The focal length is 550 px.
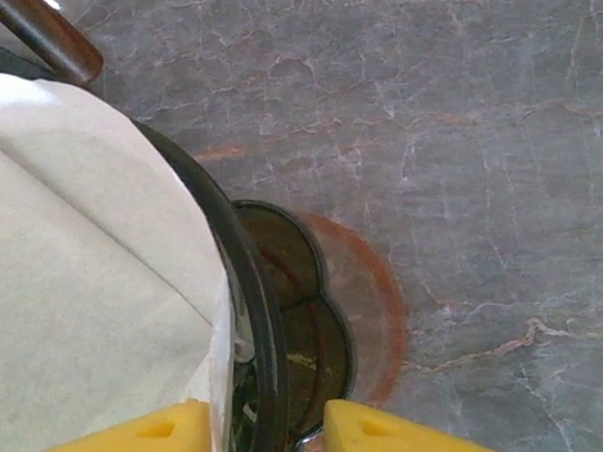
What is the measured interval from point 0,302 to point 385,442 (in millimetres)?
89

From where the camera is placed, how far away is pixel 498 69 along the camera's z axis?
9.44 inches

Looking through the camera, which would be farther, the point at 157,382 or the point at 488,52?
the point at 488,52

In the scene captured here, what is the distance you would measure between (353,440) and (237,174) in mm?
209

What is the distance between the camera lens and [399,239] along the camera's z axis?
24.7 centimetres

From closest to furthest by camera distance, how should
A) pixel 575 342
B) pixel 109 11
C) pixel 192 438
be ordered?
pixel 192 438, pixel 575 342, pixel 109 11

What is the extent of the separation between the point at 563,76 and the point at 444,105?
48 mm

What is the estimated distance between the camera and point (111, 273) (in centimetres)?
11.6

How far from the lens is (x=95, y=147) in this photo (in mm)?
97

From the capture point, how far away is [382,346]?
0.803ft

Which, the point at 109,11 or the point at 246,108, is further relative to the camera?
the point at 109,11

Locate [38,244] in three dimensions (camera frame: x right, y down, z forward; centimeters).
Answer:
(-5.5, 0.4, 11.1)

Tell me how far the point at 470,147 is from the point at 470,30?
0.173ft

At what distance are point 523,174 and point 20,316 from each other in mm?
198

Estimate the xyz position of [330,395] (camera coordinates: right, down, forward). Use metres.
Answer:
(0.008, 0.048, 0.157)

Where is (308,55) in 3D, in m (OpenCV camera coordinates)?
(0.003, -0.083, 0.267)

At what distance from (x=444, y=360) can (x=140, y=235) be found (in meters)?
0.167

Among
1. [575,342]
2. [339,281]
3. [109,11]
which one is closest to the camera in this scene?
[575,342]

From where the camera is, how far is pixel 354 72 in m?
0.259

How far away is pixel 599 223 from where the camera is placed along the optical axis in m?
0.224

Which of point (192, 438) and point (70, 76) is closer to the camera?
point (192, 438)

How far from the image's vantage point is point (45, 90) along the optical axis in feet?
0.309

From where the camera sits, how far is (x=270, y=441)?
9.0cm
